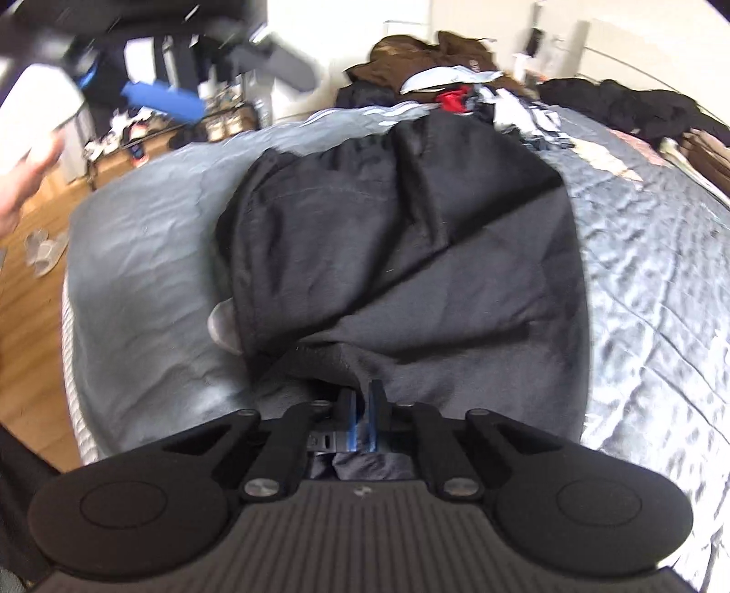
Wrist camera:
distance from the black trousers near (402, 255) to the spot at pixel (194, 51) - 1.729 meters
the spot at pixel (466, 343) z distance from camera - 0.186 meters
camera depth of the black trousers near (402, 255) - 0.225 meters
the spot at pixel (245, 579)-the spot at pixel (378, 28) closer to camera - the spot at pixel (245, 579)
